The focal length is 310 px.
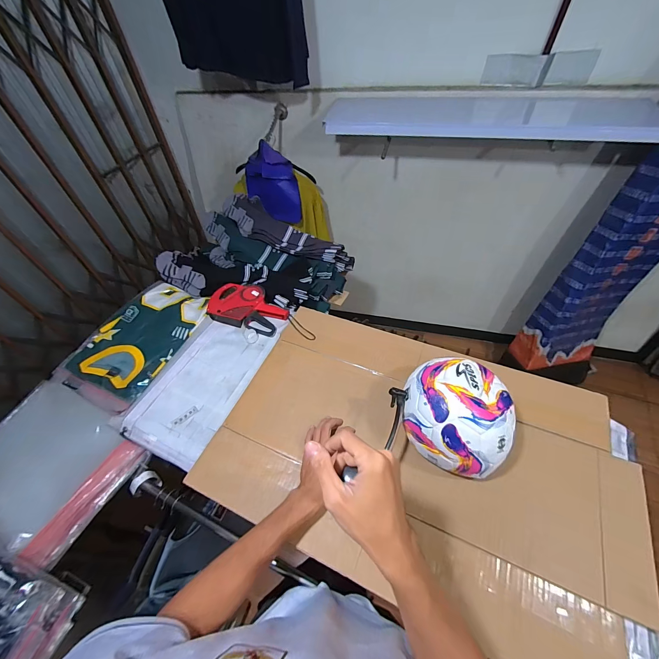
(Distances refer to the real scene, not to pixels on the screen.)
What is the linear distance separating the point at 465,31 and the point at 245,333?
1.57 meters

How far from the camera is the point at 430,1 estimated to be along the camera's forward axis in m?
1.25

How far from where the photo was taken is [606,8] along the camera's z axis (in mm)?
1165

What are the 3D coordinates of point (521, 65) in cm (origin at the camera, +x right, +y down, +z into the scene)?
(77.3, -106.1, 122.7)

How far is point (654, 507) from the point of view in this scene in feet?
4.82

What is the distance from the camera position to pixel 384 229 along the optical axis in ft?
5.87

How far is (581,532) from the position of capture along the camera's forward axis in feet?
1.73

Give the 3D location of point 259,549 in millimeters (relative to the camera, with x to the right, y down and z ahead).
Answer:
(-108, 342, 475)

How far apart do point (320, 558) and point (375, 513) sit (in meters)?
0.32

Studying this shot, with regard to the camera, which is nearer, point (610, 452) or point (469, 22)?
point (610, 452)

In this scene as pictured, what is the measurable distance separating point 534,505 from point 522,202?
148.8 cm

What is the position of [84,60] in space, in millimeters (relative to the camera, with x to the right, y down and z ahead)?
(-1136, -1247, 1416)

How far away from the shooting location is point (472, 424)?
506mm

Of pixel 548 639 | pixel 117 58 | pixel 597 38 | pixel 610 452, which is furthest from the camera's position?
pixel 117 58

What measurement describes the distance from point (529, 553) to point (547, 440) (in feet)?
0.69

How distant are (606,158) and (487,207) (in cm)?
47.3

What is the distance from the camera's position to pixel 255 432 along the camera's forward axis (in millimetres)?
670

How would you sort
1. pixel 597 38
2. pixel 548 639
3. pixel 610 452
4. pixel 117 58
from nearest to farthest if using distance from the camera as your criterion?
pixel 548 639
pixel 610 452
pixel 597 38
pixel 117 58

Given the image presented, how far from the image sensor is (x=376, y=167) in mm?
1590

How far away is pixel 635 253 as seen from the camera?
4.273ft

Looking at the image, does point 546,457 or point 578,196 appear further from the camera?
point 578,196

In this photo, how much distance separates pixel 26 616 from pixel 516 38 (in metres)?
2.11

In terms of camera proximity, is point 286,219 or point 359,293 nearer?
point 286,219
